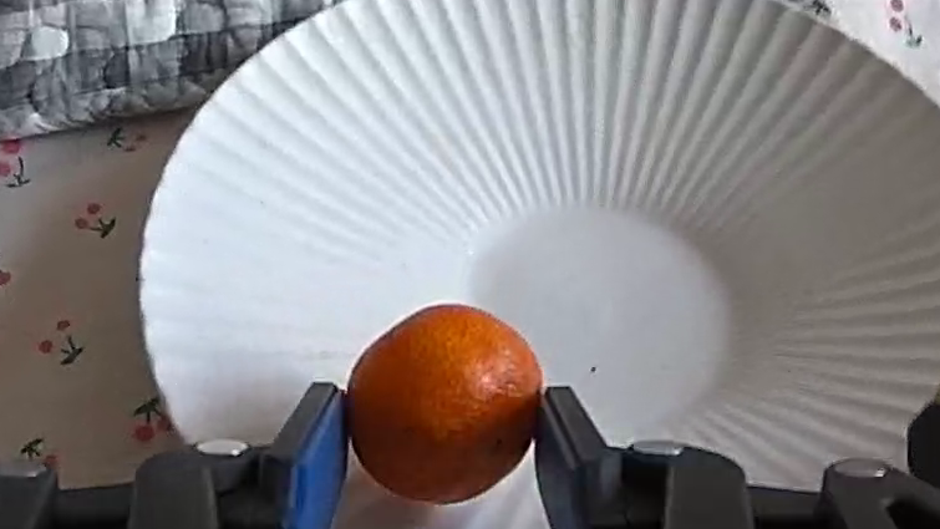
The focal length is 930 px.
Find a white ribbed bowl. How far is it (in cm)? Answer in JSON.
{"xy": [735, 235], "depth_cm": 24.7}
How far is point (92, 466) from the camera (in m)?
0.20
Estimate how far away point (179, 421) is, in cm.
16.8
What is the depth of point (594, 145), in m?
0.27
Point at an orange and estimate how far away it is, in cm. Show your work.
Position in the image: (443, 393)
Endpoints: (361, 465), (528, 345)
Size in pixels = √((528 − 361)² + (465 − 345)²) = 206 px
Physical size ≈ 3.3 cm
Depth = focal length × physical size / size in pixels = 930 × 3.3 / 206 = 14.9 cm
